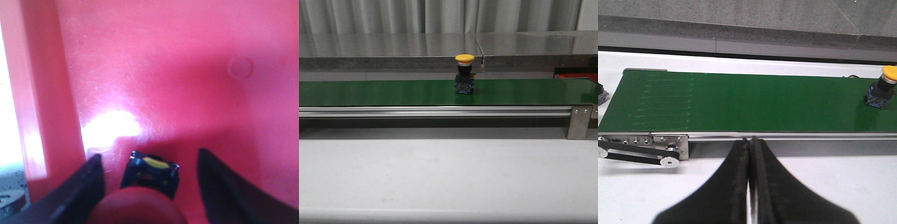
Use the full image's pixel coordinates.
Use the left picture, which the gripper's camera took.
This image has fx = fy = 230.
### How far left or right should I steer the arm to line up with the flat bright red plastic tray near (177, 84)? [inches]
right by 0.7 in

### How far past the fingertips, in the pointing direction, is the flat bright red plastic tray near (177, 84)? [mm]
~54 mm

